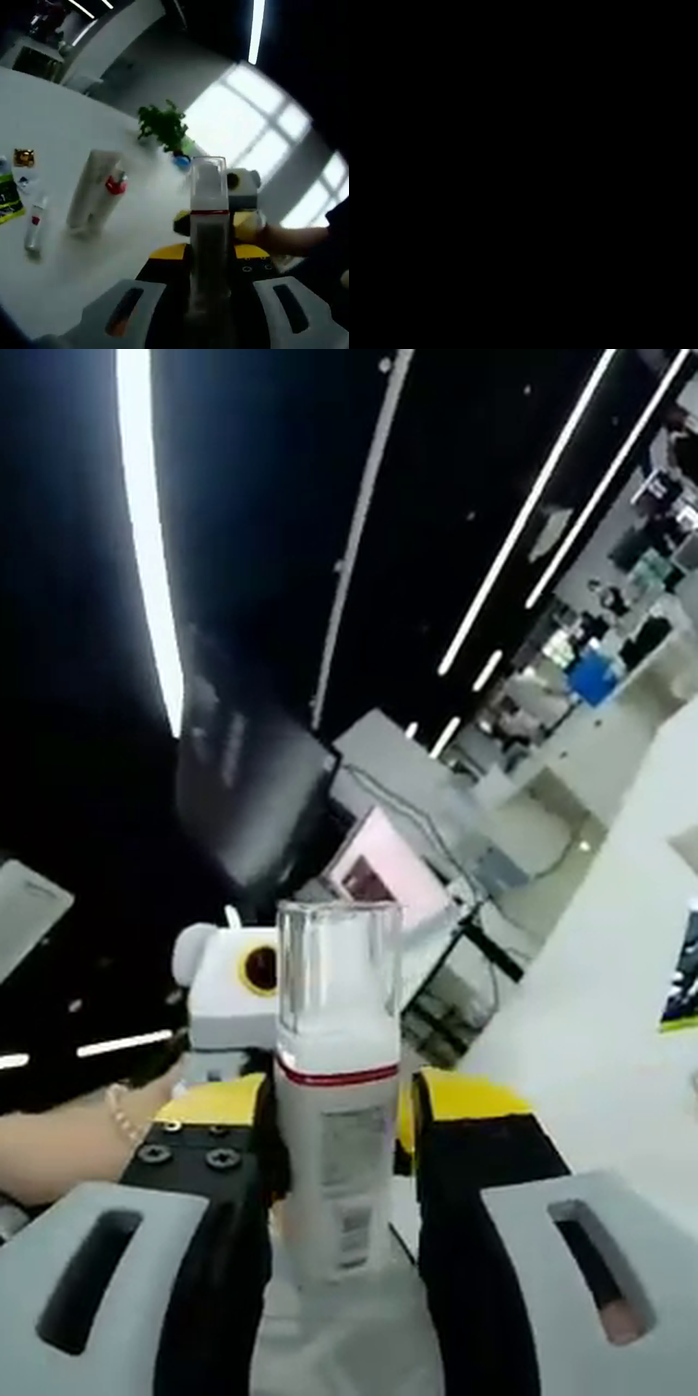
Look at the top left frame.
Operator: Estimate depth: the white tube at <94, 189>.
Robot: 8.2 in.
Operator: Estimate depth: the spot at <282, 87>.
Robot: 74.0 in.
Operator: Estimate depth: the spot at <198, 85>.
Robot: 92.9 in.
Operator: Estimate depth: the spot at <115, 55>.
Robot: 84.6 in.
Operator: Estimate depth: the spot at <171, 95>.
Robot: 98.9 in.
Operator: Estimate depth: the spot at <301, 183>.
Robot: 74.8 in.
